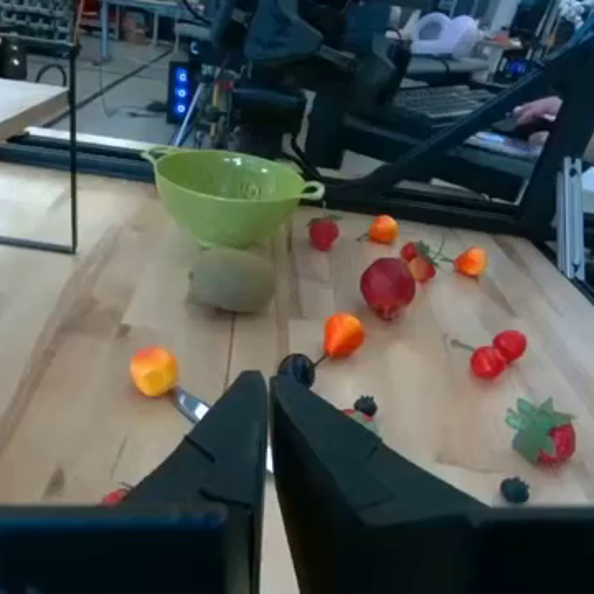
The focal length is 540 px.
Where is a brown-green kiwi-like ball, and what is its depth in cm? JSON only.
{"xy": [231, 278], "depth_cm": 42.6}
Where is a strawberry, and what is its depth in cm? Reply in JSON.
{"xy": [546, 438], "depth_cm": 32.8}
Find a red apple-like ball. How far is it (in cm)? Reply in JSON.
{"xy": [388, 282], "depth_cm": 45.5}
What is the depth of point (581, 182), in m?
0.648
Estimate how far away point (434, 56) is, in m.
1.135
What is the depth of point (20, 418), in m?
0.316
